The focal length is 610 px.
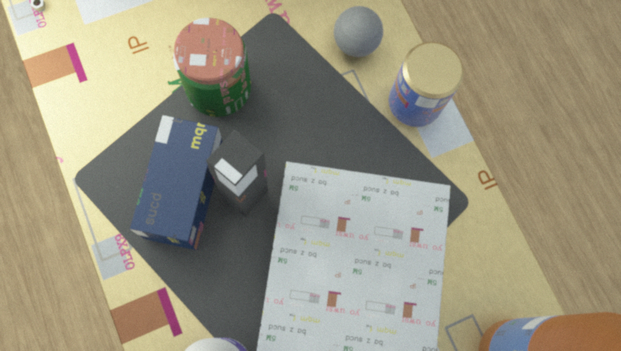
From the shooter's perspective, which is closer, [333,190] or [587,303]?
[333,190]

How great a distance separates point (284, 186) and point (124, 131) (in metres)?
0.234

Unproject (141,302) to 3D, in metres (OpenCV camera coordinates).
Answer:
(-0.207, 0.156, 0.749)

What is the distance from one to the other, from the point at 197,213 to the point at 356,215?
18.8 cm

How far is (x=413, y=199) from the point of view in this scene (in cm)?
73.8

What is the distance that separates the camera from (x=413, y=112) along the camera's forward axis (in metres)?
0.774

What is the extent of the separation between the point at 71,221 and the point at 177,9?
3.261ft

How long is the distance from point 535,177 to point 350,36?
1.140m

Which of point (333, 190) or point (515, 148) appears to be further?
point (515, 148)

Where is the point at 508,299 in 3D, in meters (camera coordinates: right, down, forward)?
(0.250, 0.157, 0.769)

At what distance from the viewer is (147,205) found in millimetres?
700

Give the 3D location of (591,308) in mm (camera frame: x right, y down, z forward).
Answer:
(763, 363, 1657)

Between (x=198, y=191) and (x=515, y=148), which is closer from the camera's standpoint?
(x=198, y=191)

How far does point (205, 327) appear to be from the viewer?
2.434 feet

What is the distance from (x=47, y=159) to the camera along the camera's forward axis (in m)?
1.697

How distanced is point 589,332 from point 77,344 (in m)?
1.382

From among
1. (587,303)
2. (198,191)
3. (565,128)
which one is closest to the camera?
(198,191)

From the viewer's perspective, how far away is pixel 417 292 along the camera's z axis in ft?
2.330

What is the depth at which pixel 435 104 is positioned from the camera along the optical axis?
738 millimetres

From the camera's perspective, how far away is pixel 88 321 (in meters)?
1.591

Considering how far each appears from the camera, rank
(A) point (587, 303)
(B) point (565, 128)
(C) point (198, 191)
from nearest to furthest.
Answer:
(C) point (198, 191), (A) point (587, 303), (B) point (565, 128)

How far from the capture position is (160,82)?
2.702 feet
